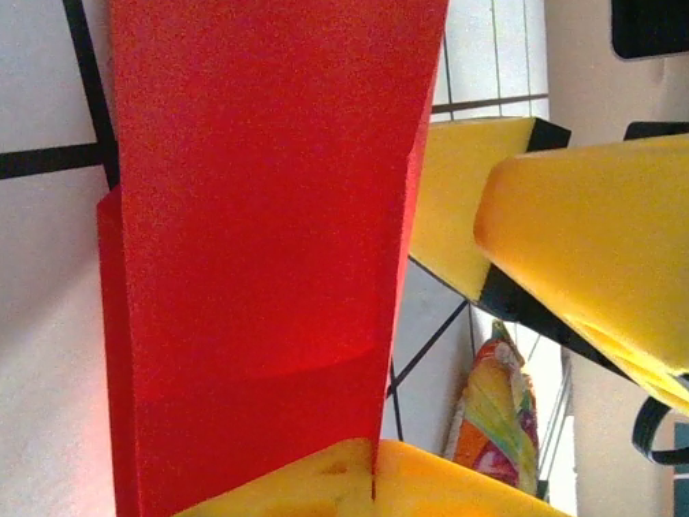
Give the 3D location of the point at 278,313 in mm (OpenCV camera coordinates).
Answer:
(-15, 13, 125)

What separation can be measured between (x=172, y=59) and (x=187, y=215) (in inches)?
1.24

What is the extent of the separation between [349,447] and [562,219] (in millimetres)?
48

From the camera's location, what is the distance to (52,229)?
9.2cm

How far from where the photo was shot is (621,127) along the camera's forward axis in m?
0.541

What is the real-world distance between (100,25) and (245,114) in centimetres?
3.3

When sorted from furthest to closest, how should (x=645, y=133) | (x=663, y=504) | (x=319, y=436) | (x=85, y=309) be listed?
(x=663, y=504) > (x=645, y=133) > (x=319, y=436) > (x=85, y=309)

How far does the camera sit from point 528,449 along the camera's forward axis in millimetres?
293

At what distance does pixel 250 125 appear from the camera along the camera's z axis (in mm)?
124

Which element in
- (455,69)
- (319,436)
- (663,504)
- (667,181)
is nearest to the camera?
(667,181)

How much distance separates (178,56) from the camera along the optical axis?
112mm

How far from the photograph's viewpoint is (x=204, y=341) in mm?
116

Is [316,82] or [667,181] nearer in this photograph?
[667,181]

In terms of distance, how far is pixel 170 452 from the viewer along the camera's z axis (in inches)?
4.32

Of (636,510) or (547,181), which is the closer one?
(547,181)

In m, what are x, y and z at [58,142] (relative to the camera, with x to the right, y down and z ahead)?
(-0.049, -0.020, 0.094)

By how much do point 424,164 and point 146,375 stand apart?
0.289ft

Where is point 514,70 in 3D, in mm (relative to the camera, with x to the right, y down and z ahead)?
(123, -135, 388)

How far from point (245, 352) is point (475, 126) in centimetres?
8.8

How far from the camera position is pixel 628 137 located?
0.149 metres

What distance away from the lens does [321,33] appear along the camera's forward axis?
0.448ft

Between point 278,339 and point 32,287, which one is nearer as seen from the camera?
point 32,287

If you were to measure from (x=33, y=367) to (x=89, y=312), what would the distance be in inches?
0.52
